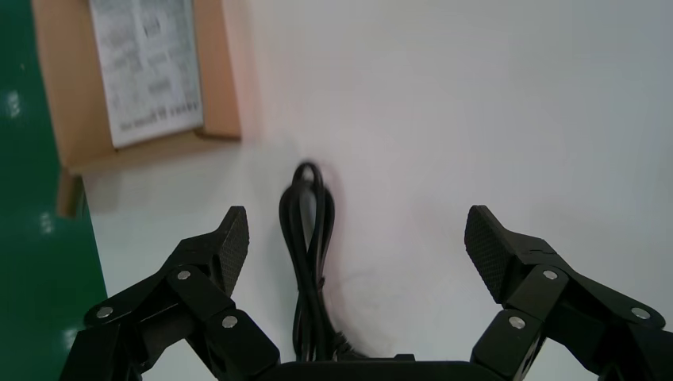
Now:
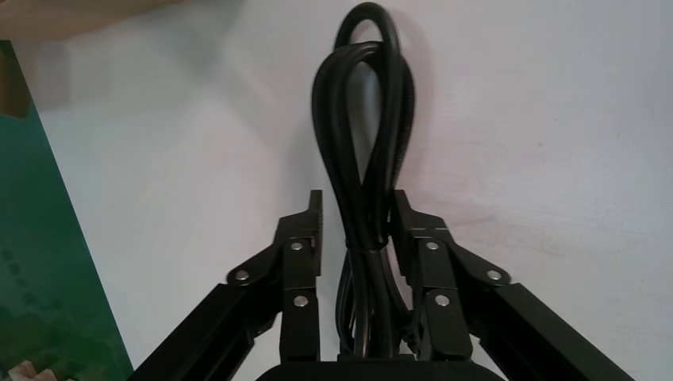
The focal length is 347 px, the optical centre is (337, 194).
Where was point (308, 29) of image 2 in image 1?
[269, 173]
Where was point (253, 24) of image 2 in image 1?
[240, 169]
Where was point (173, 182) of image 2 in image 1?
hidden
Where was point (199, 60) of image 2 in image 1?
[207, 186]
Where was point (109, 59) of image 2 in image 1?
[149, 184]
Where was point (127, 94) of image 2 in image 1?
[158, 204]
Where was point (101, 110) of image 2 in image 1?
[139, 214]
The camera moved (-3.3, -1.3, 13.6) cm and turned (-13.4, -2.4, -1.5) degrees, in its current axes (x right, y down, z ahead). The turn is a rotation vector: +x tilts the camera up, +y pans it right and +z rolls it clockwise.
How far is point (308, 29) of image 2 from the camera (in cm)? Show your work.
Same point in image 1: (269, 173)
Lens distortion: small
Corrected for the turn = (269, 173) rotated by (13.4, 2.4, 1.5) degrees = (283, 88)
Shift in y = 88 - 29 = 59 px
Pixels from centre = 88 - 194 = -106 px
Depth = (focal length * move down - pixels from centre * move ahead) / shift = (347 * (-1.3) - (-106) * 13.6) / 59 = (-451.1 - (-1441.6)) / 59 = 990.5 / 59 = 16.8 cm
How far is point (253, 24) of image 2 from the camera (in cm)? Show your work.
Same point in image 1: (240, 169)
Lens distortion: small
Corrected for the turn = (240, 169) rotated by (13.4, 2.4, 1.5) degrees = (253, 83)
Shift in y = 83 - 24 = 59 px
Pixels from centre = 83 - 194 = -111 px
Depth = (focal length * move down - pixels from centre * move ahead) / shift = (347 * (-1.3) - (-111) * 13.6) / 59 = (-451.1 - (-1509.6)) / 59 = 1058.5 / 59 = 17.9 cm
